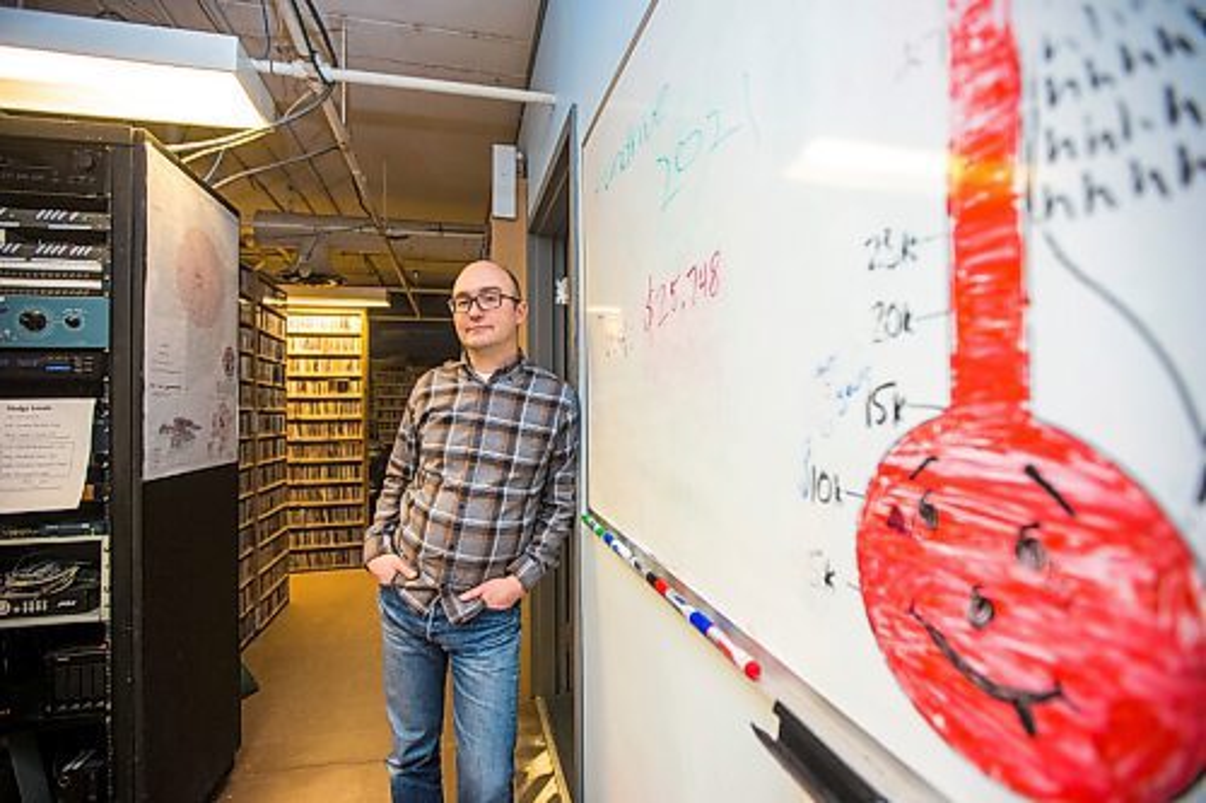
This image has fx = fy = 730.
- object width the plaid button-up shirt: 0.59m
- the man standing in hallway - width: 0.42m
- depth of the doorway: 2.47m
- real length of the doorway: 2.34m
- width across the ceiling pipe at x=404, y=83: 0.03m
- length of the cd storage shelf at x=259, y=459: 1.76m
